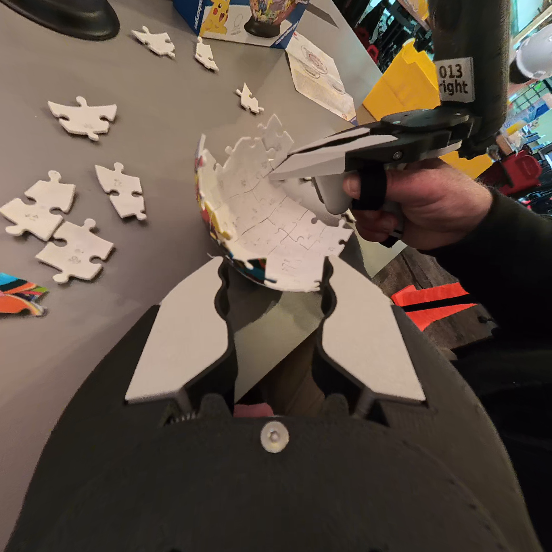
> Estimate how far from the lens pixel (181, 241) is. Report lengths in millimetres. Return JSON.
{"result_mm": 171}
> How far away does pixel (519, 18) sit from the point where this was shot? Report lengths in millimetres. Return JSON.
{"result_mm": 3932}
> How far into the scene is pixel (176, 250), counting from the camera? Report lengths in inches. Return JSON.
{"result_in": 6.6}
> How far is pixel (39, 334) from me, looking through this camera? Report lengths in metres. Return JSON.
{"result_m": 0.114}
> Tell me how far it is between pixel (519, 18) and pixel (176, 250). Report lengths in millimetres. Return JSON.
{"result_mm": 7129}
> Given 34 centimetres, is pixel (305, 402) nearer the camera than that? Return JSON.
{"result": true}
